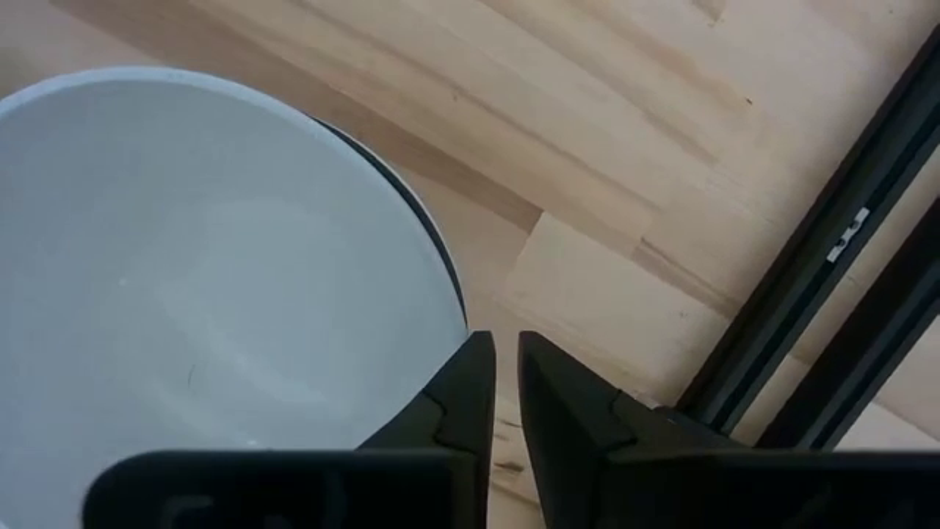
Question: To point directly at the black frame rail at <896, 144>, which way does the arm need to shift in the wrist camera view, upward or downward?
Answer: up

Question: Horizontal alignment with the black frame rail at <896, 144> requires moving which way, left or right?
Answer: right

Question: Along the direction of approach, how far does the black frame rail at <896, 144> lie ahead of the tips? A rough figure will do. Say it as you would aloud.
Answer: fourteen centimetres

